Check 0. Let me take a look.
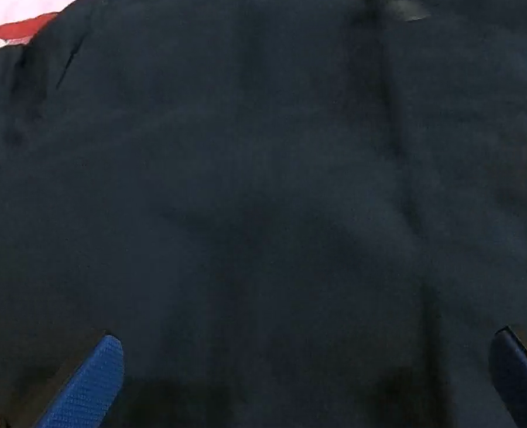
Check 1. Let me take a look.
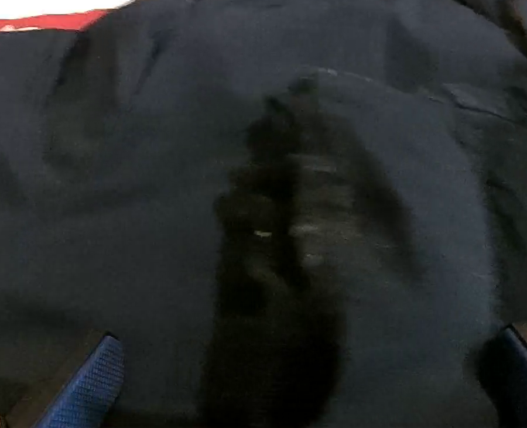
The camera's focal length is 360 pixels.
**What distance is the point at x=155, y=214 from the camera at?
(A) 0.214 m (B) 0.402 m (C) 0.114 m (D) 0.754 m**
(C) 0.114 m

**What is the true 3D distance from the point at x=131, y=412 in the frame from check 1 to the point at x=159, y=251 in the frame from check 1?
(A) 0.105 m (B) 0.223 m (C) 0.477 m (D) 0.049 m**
(D) 0.049 m

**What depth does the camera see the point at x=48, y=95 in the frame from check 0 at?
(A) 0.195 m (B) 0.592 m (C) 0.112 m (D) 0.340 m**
(A) 0.195 m

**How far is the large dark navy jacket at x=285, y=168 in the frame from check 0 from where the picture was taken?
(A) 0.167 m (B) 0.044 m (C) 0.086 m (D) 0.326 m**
(A) 0.167 m

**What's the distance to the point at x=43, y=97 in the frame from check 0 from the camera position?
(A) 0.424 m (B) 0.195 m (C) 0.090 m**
(B) 0.195 m

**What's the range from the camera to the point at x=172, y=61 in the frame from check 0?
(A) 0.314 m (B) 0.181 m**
(B) 0.181 m

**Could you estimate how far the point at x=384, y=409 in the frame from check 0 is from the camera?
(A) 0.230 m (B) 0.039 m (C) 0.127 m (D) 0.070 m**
(C) 0.127 m

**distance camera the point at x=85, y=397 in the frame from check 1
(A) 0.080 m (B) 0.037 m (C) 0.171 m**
(A) 0.080 m

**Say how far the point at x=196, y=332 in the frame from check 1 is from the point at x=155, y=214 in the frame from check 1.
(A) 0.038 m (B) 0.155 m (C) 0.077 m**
(A) 0.038 m

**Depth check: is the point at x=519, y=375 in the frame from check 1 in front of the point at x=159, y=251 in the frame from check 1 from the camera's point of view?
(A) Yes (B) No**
(A) Yes

